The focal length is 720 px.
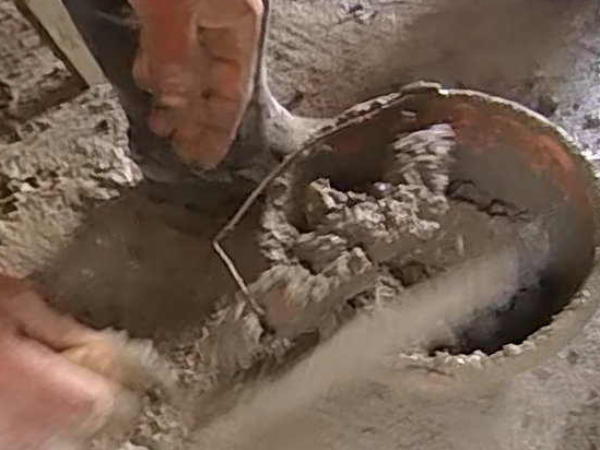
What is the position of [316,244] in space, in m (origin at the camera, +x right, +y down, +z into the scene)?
(0.011, 0.011, 0.416)

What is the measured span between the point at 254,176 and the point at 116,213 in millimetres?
144

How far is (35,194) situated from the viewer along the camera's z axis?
0.761m

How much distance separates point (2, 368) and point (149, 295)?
0.348 m

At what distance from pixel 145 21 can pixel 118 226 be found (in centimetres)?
39.0

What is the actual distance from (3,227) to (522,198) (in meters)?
0.486

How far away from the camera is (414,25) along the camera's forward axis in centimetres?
84.9

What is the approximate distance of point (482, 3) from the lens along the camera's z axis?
86.5 cm

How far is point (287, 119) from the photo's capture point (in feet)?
2.222

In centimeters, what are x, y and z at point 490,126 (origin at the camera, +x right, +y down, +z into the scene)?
(14.9, -7.8, 55.5)

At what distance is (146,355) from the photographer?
1.248ft

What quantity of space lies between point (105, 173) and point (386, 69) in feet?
1.028

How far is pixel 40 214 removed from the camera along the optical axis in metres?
0.746

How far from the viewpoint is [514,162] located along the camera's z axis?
570 millimetres

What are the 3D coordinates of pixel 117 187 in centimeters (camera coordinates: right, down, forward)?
(-17.1, -3.5, 74.7)

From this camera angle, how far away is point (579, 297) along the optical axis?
1.466 ft

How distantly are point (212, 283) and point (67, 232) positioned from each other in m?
0.158

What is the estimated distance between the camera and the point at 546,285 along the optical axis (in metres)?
0.565
